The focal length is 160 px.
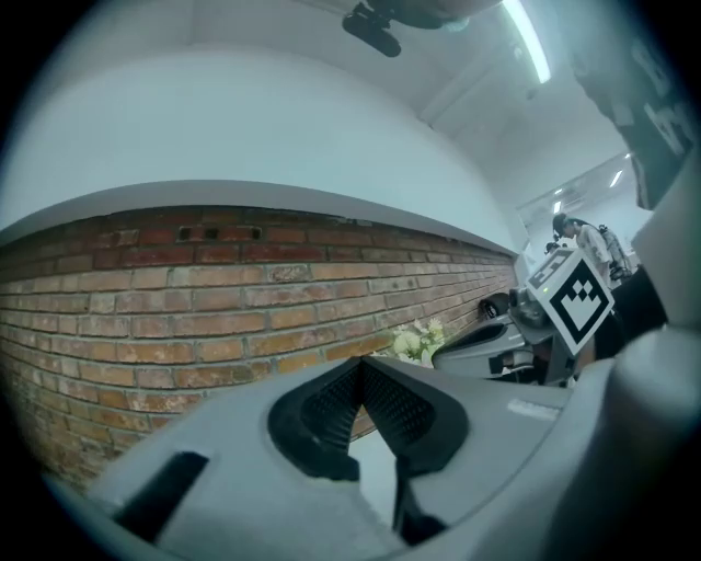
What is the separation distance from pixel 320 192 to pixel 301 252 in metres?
0.174

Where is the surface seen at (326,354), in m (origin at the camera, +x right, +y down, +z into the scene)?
(-0.076, 0.205, 0.412)

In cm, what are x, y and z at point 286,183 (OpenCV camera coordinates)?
(-15.8, -21.6, 33.3)

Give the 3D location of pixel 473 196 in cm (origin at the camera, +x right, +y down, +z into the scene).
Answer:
(96.6, -66.3, 110.1)

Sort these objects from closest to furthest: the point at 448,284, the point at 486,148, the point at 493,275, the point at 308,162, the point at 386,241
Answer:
the point at 308,162
the point at 386,241
the point at 448,284
the point at 493,275
the point at 486,148

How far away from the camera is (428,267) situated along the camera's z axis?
72.8 cm

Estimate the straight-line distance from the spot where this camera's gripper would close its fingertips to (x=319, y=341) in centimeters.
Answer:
34.0

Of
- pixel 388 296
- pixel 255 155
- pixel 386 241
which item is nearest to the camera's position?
pixel 255 155

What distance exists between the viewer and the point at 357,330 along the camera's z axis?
1.557 ft

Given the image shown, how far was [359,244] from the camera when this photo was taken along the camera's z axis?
1.856 feet

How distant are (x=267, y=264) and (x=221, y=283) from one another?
0.407 ft

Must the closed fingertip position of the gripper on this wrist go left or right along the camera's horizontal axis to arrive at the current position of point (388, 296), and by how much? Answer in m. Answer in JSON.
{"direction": "right", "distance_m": 0.106}

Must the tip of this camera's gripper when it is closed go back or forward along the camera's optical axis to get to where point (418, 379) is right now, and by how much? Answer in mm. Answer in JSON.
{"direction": "back", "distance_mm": 34}

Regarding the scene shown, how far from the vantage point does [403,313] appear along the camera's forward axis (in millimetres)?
577

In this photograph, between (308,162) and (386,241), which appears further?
(386,241)

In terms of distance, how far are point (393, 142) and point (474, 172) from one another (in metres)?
1.699

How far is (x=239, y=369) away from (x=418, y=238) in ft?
2.722

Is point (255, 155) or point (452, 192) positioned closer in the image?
point (255, 155)

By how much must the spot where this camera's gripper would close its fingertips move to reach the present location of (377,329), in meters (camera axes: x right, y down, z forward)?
(0.062, 0.111, 0.398)

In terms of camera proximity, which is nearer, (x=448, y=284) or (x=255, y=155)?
(x=255, y=155)

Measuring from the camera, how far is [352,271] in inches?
20.56

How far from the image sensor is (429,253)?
0.767m

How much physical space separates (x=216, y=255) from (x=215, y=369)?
273mm

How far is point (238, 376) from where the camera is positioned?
0.975ft

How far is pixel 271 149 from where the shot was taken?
0.333 meters

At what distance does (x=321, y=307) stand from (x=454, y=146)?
7.614ft

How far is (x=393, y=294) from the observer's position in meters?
0.580
